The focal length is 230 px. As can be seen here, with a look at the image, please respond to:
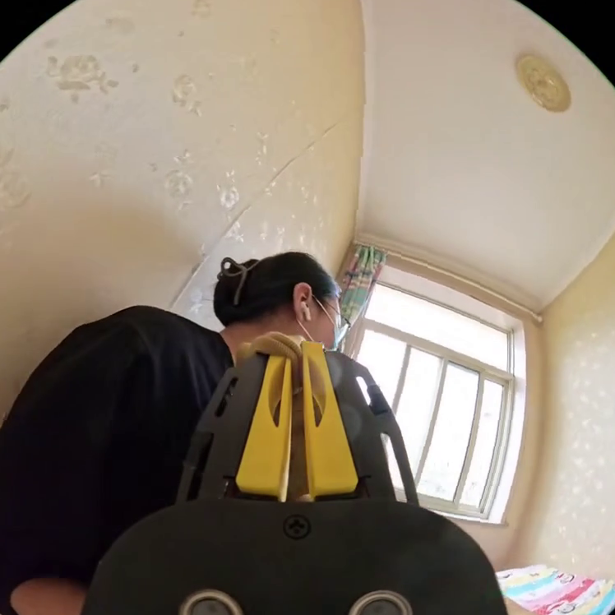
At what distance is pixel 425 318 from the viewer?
94.91 inches

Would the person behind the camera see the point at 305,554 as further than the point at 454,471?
No

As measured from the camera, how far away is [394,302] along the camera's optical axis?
2537 millimetres

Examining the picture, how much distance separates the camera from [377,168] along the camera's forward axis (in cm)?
193.8

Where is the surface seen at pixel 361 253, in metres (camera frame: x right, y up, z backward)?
(0.585, 0.596, -2.459)

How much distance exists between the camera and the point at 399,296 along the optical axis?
258.5cm

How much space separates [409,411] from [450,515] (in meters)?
1.04

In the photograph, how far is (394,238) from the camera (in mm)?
2497

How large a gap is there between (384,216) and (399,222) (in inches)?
6.64

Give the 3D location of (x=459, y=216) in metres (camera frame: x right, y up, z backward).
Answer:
(1.488, 0.950, -1.934)

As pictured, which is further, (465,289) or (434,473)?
(465,289)

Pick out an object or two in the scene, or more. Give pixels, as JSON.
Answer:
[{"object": "bright window", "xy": [444, 423]}]

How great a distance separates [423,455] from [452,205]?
233.7 centimetres

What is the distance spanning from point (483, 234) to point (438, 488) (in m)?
2.48

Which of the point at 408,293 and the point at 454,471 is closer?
the point at 454,471

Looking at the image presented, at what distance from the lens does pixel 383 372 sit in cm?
210.7

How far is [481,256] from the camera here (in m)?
2.10

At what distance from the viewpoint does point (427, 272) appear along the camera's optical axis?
237.9cm
